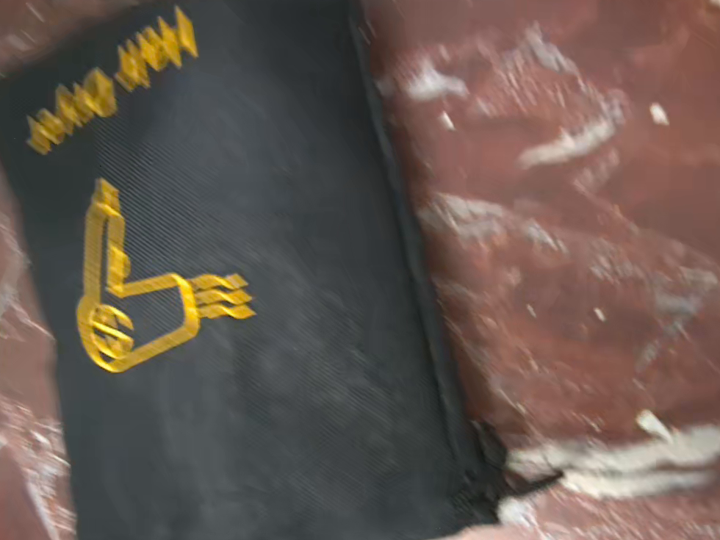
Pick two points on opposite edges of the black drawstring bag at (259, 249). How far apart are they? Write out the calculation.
Actual size ≈ 16.0 cm
Edges: (43, 309), (409, 208)
Size in pixels = √((409 − 43)² + (309 − 208)²) = 380 px
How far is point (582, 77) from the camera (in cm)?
18.5
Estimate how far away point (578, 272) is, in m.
0.183
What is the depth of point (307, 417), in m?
0.175
